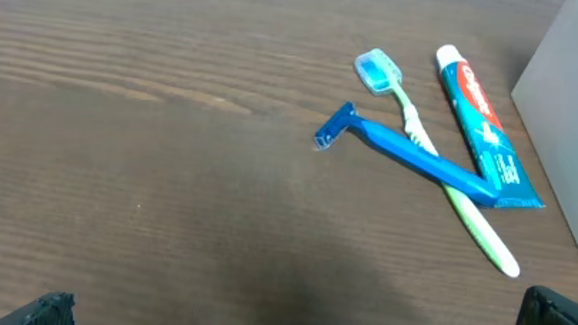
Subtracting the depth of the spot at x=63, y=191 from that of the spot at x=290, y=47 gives 0.109 m.
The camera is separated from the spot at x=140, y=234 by 0.249 m.
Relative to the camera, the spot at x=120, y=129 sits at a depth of 0.297 m.
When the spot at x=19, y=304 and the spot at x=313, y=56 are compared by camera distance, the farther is the spot at x=313, y=56.
